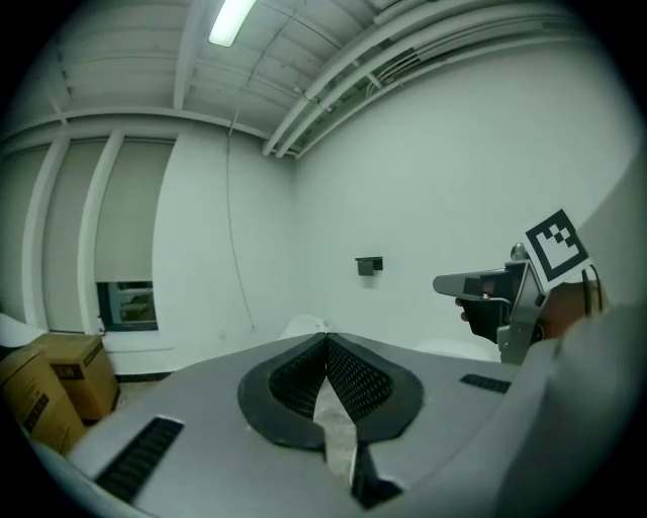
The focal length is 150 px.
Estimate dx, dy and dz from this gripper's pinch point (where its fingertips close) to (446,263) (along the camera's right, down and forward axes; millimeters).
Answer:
(698, -27, 634)

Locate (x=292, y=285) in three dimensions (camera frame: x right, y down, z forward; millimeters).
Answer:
(-365, 316, 1757)

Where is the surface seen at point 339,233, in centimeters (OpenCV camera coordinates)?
(13.7, -23.0, 134.5)

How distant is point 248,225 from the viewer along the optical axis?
1.475 m

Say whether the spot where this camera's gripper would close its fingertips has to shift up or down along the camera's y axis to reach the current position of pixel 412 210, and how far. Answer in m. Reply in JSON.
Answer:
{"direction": "up", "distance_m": 0.363}

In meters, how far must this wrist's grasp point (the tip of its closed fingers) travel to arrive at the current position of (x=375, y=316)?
1.107

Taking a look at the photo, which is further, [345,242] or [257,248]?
[257,248]

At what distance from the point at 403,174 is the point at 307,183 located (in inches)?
43.86

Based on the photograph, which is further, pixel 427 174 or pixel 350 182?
pixel 350 182

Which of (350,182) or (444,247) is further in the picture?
(350,182)

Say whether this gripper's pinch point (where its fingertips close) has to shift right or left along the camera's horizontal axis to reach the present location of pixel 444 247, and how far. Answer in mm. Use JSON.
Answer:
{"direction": "right", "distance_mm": 689}

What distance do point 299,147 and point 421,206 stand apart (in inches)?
71.08

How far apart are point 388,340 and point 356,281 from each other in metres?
0.510

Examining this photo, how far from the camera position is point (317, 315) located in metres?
1.535

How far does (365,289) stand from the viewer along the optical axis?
115.1 centimetres

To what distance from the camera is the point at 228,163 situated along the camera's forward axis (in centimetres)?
134.9

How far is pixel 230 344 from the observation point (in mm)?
1255

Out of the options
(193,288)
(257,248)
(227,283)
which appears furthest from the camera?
(257,248)

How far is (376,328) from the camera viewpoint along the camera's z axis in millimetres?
1063

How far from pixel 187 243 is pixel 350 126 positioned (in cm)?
187.3

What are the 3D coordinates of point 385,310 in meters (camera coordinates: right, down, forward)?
(0.444, 0.368, 1.023)

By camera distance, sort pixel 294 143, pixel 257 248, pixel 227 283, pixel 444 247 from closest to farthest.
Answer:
pixel 444 247 < pixel 227 283 < pixel 257 248 < pixel 294 143

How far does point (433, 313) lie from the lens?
0.787 meters

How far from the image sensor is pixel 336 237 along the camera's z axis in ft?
4.486

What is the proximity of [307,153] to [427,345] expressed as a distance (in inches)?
85.72

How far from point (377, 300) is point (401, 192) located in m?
0.787

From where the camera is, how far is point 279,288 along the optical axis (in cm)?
164.6
